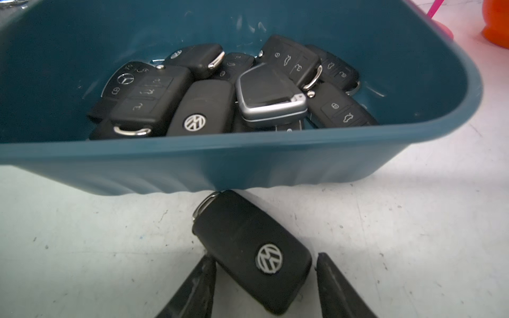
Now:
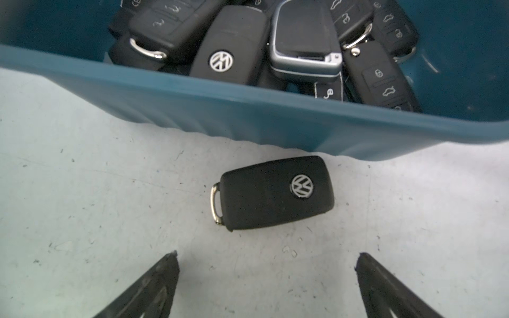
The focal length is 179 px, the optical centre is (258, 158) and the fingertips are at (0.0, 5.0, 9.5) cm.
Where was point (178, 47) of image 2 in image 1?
[160, 119]
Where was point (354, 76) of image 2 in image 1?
[315, 113]
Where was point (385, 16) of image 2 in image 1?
[328, 65]
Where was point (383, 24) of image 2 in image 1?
[328, 70]
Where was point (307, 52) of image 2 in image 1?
[273, 99]
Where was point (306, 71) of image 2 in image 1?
[277, 115]
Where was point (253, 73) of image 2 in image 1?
[226, 127]
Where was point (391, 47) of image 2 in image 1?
[341, 85]
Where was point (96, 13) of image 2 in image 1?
[79, 108]
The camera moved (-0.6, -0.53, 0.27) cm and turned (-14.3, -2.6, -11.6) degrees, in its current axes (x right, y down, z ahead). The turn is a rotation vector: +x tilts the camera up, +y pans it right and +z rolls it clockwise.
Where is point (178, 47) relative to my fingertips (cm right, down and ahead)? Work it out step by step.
In image 1: (160, 119)
Lens distortion: small
Without the rotation = (160, 119) rotated by (14.3, 2.6, 11.6) degrees = (176, 50)
Parallax in y = 50 - 47 = 3 px, too small to triangulate
Estimated depth ≈ 9.1 cm
Right of the camera ≈ -4.1 cm
Down from the camera ≈ -5.4 cm
Offset = (right, down, depth) - fingertips = (-4.1, -5.4, 9.1) - (0.0, 5.0, 9.5) = (-4.1, -10.4, -0.4) cm
Between the fingers? no
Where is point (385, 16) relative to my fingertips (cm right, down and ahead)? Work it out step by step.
In image 1: (328, 65)
Lens distortion: small
Without the rotation = (328, 65) rotated by (14.3, 2.6, 11.6) degrees = (377, 17)
Parallax in x = 377 - 385 = -8 px, too small to triangulate
Estimated depth ≈ 12.1 cm
Right of the camera ≈ 8.6 cm
Down from the camera ≈ -9.0 cm
Offset = (right, down, depth) - fingertips = (8.6, -9.0, 12.1) - (0.0, 5.0, 9.5) = (8.6, -14.0, 2.6) cm
Between the fingers? no
